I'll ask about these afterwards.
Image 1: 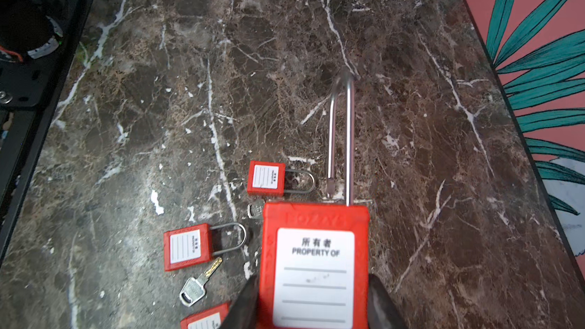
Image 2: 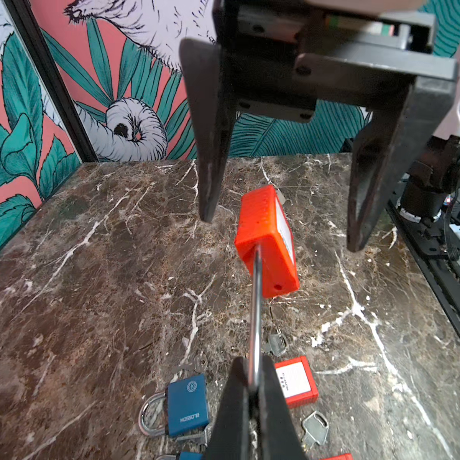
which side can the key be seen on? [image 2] right
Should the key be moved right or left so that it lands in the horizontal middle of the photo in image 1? right
